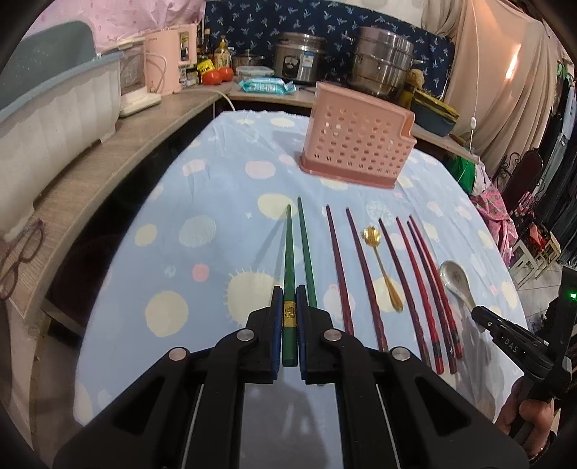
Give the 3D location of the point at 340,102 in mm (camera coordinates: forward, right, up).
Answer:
(272, 73, 187)

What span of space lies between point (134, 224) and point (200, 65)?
0.955m

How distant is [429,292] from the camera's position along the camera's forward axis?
0.240 m

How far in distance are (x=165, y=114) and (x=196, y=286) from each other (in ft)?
1.420

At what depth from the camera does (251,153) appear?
37.7cm

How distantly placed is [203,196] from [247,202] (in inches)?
2.49

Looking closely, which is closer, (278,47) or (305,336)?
(305,336)

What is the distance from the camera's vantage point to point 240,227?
26.4cm

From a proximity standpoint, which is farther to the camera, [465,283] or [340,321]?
[465,283]

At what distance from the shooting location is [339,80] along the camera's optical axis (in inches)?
41.40

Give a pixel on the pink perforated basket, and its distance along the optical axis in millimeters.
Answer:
(357, 144), 319 millimeters

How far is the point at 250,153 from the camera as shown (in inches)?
14.81

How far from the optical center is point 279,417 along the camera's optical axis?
0.136 meters

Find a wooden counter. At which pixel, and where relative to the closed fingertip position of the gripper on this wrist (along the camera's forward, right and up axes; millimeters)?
(108, 173), offset (105, -263, 123)

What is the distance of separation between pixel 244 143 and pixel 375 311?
0.365 m

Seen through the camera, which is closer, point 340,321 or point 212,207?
point 340,321

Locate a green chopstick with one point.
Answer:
(289, 260)

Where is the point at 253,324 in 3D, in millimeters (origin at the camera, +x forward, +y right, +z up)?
(85, -15, -37)

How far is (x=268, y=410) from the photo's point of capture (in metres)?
0.139
